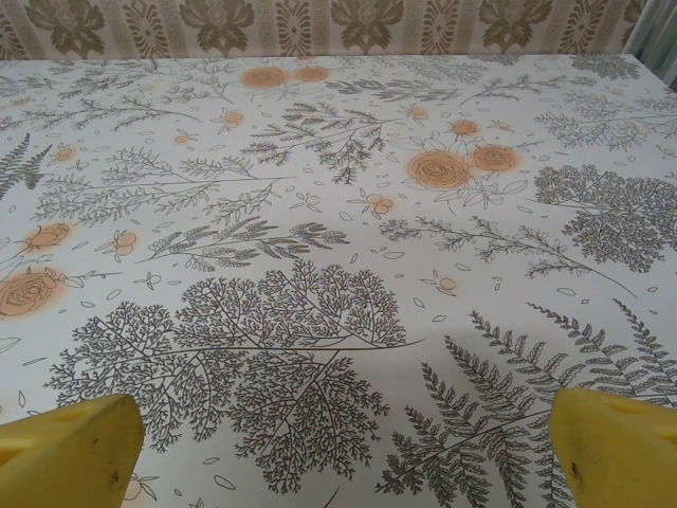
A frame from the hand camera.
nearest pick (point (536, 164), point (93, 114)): Point (536, 164)
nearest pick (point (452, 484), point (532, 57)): Point (452, 484)
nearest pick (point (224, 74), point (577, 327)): Point (577, 327)
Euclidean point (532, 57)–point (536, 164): 17.0 cm
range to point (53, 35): 39.6 cm
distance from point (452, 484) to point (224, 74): 34.7 cm
